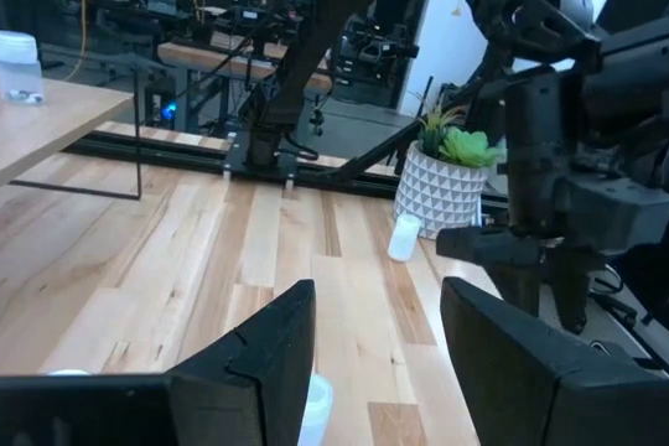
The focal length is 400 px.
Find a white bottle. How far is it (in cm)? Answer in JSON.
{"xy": [19, 68], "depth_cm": 38.1}
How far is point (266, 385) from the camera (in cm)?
6.1
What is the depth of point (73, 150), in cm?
65.1
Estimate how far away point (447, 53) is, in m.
4.386
